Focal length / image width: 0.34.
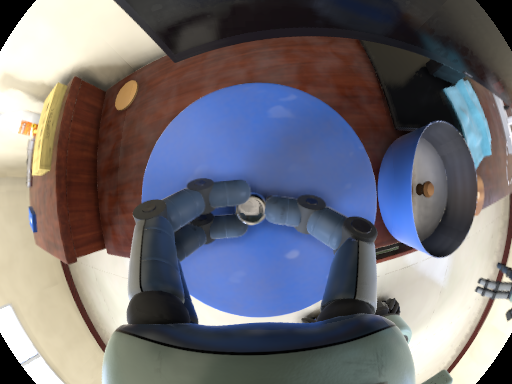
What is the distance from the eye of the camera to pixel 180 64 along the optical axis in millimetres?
273

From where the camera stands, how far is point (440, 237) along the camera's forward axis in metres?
0.181

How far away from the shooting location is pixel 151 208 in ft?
0.232

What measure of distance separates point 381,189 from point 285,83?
22.4 centimetres

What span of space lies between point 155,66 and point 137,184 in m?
0.272

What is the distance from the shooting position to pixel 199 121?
0.126m

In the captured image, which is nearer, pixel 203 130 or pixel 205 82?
pixel 203 130

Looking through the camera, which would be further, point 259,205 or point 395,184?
point 395,184

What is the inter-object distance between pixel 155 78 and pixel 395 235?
21.39 inches

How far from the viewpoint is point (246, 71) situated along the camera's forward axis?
0.255m

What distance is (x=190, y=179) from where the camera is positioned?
0.414ft

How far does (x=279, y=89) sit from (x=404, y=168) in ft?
0.581

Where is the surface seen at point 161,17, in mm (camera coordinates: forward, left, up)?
(97, 98, 180)

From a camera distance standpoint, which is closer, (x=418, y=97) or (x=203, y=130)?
(x=203, y=130)

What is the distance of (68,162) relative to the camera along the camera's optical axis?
0.228 m

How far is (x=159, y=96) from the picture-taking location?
0.280m

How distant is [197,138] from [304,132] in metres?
0.081

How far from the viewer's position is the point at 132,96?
286 millimetres

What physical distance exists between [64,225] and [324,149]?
1.554ft

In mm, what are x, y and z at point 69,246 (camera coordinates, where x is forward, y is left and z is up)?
(209, 399, -117)

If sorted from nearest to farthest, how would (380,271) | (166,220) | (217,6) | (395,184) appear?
(166,220)
(217,6)
(395,184)
(380,271)

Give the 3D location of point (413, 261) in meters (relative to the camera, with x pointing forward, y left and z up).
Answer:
(0.561, -0.762, -0.336)

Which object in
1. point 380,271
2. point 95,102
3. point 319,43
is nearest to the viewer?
point 319,43
